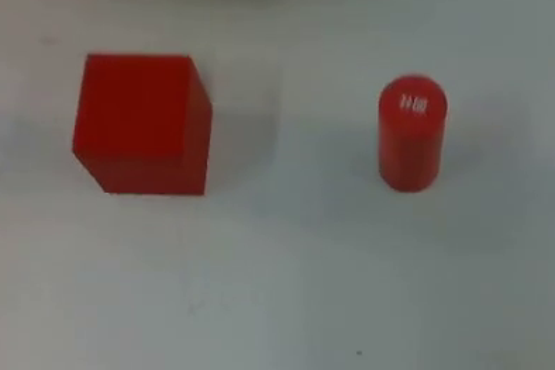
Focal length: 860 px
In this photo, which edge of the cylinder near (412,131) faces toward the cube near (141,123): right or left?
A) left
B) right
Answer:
A)
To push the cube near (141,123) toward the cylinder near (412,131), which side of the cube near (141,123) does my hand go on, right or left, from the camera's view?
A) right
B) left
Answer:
B)
